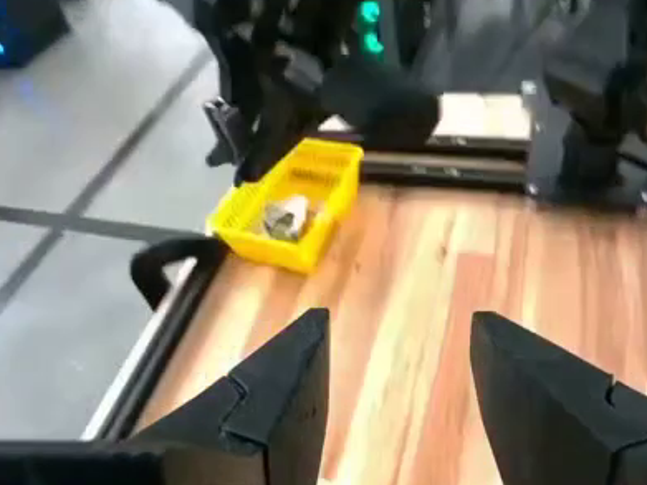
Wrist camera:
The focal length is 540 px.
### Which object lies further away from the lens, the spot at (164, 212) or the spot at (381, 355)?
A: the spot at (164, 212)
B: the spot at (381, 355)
A

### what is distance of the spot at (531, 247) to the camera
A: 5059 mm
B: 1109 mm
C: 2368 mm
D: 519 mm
D

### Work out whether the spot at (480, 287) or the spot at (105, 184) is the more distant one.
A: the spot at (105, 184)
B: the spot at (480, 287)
A

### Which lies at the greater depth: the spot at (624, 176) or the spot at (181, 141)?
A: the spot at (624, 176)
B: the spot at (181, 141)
B

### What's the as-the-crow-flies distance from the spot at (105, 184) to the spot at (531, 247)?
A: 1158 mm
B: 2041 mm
B

